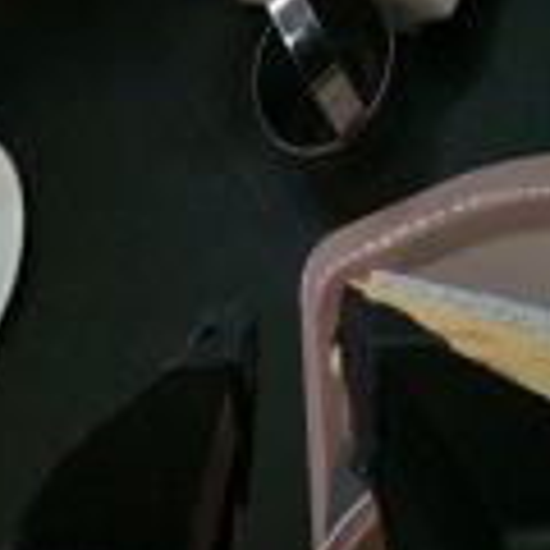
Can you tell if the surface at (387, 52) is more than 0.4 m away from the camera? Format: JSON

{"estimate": false}

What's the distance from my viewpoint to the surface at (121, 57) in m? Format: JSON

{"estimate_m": 0.376}

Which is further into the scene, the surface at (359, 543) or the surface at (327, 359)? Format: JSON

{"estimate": "surface at (327, 359)"}

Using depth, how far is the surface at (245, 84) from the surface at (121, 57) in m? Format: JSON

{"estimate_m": 0.078}

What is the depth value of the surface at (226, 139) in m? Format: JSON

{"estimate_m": 0.337}

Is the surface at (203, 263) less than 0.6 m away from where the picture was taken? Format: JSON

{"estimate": true}

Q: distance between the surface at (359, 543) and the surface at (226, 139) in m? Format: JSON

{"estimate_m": 0.169}

